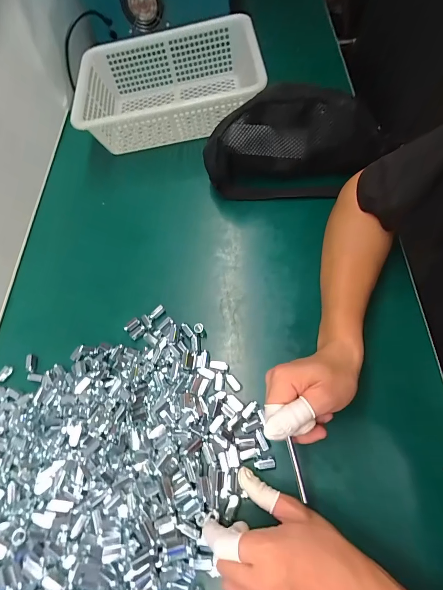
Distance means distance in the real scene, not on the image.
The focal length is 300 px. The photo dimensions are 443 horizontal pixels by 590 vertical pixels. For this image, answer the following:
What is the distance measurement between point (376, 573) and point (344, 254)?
287mm

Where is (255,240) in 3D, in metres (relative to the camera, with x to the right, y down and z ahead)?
(0.051, -0.081, 0.438)

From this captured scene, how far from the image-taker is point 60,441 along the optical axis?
0.318 meters

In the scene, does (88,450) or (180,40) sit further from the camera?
(180,40)

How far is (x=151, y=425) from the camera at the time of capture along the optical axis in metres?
0.330

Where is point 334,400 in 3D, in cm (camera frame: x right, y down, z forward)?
(9.7, 9.1, 25.4)

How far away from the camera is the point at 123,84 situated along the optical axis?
0.598 metres

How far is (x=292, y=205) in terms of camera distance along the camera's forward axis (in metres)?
0.450

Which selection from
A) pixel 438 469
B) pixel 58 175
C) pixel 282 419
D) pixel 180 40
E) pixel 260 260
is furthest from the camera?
pixel 180 40

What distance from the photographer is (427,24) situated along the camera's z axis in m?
0.469

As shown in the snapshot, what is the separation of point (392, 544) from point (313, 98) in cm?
50.0

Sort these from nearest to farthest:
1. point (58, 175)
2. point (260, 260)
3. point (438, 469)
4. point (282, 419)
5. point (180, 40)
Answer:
point (282, 419) < point (438, 469) < point (260, 260) < point (58, 175) < point (180, 40)

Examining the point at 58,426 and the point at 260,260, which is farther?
the point at 260,260

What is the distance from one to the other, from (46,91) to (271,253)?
51.2 cm

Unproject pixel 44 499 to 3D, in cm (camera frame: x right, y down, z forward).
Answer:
(-19.0, 21.9, 31.7)

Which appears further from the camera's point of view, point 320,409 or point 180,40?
point 180,40

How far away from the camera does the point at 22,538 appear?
291mm

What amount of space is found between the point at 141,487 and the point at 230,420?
11.1 centimetres

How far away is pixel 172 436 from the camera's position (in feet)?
1.058

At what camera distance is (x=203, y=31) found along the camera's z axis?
545mm

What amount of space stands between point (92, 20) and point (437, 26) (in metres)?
0.619

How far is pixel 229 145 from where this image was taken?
40.4 centimetres

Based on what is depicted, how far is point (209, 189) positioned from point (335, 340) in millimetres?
302
